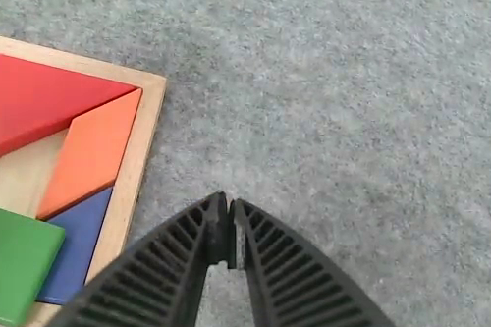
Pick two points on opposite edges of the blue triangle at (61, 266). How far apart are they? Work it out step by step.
Real span ≈ 3.9 cm
Edges: (51, 302), (81, 203)
Apparent span = √((81 - 51)² + (302 - 203)²) = 103 px
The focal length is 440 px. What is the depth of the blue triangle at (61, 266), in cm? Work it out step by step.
Depth = focal length × real span / apparent span = 440 × 3.9 / 103 = 16.7 cm
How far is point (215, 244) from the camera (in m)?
0.12
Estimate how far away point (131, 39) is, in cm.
23.9
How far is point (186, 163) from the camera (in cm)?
21.1
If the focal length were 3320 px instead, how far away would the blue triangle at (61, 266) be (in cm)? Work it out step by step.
Depth = focal length × real span / apparent span = 3320 × 3.9 / 103 = 125.7 cm
